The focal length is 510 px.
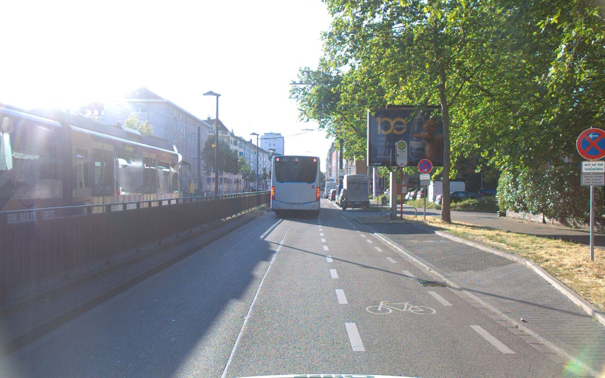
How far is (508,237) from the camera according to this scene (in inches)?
576

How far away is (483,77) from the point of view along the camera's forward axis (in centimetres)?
2748

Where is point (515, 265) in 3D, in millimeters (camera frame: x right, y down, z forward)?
(4117, 1505, 10085)

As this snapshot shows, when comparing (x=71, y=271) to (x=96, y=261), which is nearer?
(x=71, y=271)

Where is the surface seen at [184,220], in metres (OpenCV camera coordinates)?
(-3.16, 0.86, 13.07)

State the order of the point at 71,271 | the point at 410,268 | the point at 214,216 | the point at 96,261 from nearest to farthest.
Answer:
the point at 71,271
the point at 96,261
the point at 410,268
the point at 214,216

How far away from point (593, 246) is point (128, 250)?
11228 mm

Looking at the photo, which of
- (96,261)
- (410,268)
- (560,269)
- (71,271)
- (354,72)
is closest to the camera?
(71,271)

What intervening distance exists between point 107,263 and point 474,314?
5.67 metres

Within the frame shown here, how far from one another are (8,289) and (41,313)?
0.42 m

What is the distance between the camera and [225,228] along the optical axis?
680 inches

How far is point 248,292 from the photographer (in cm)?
738

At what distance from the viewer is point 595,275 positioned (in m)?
8.30

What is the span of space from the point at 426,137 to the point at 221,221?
452 inches

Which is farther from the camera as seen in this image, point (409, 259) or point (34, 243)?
point (409, 259)

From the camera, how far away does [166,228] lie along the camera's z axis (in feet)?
37.7

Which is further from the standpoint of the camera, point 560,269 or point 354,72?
point 354,72

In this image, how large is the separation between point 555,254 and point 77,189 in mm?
11245

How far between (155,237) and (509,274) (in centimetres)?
697

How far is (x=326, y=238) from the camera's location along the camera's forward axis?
51.9ft

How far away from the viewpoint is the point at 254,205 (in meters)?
29.0

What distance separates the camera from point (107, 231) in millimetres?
8152

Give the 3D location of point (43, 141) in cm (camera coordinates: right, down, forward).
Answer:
(-580, -92, 1120)
